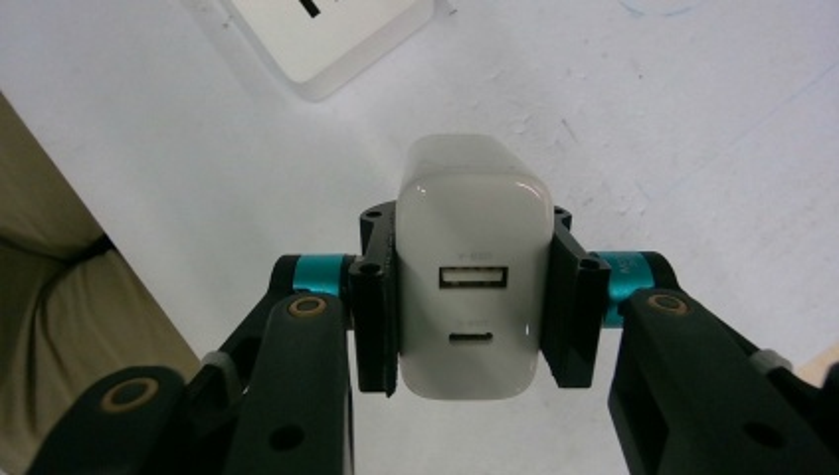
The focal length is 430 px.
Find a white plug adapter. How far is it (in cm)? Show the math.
Pixel: (473, 202)
Endpoints: (400, 267), (547, 267)
Size in the image = 547 − 400 = 147 px
Real size ≈ 3.1 cm
Distance = focal length × real size ÷ size in the image = 430 × 3.1 ÷ 147 = 9.1 cm
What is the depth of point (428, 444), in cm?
23.2
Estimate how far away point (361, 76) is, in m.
0.232
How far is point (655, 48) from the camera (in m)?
0.232
